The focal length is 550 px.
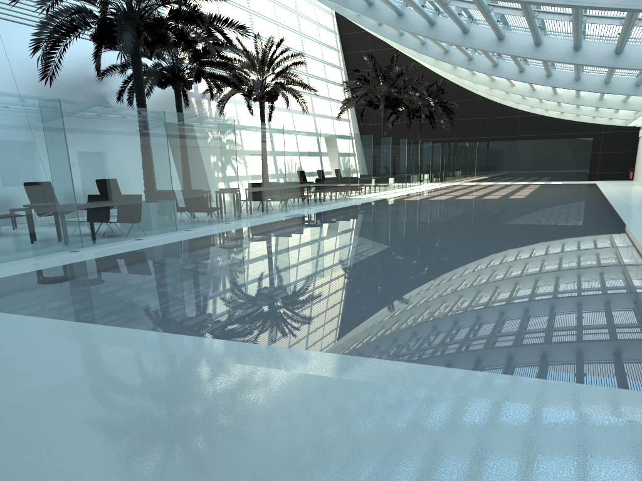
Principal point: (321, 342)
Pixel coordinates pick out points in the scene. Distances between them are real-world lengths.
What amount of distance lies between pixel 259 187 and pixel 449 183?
24866 mm

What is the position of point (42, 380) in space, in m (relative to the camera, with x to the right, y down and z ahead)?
(-1.98, 0.27, 3.88)

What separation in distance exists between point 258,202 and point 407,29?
632 cm

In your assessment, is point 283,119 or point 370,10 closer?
point 370,10

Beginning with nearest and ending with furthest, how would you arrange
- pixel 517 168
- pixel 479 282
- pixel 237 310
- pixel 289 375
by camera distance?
1. pixel 289 375
2. pixel 237 310
3. pixel 479 282
4. pixel 517 168

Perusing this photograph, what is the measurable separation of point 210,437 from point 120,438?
1.65 ft

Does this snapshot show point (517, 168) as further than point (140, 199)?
Yes

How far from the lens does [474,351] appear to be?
4389 millimetres

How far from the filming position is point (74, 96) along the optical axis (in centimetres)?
1795

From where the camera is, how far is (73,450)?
290 cm

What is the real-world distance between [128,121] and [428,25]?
348 inches

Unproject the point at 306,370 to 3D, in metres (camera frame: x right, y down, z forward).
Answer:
(-0.10, 0.21, 4.01)

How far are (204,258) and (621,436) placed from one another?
748 centimetres

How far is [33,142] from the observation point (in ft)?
30.6

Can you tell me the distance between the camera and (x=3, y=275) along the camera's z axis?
810cm

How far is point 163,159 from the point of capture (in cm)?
1230

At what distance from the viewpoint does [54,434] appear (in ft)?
10.1

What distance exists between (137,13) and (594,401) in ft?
43.0

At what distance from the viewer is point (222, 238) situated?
11.8m

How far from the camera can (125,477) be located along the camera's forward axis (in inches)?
104

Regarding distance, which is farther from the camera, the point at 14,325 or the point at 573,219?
the point at 573,219

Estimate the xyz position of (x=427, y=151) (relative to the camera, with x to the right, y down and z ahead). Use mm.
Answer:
(6592, -11783, 33709)

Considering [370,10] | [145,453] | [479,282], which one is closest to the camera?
[145,453]
